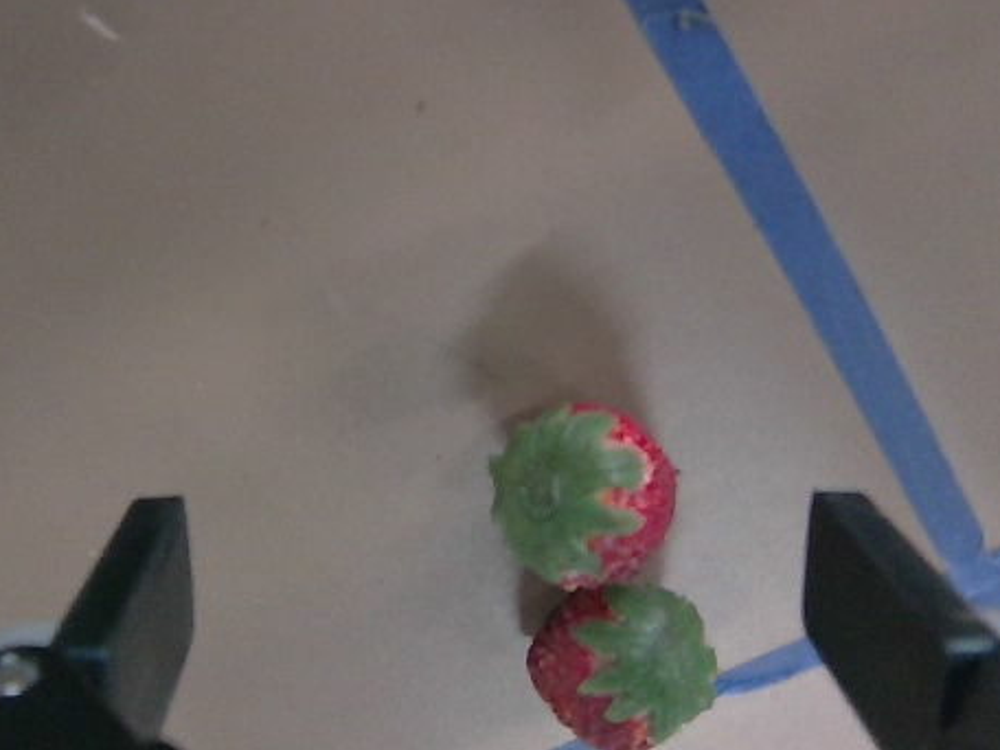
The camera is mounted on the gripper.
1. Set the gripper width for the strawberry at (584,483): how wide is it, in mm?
30 millimeters.
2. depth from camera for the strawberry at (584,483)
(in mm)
168 millimeters.
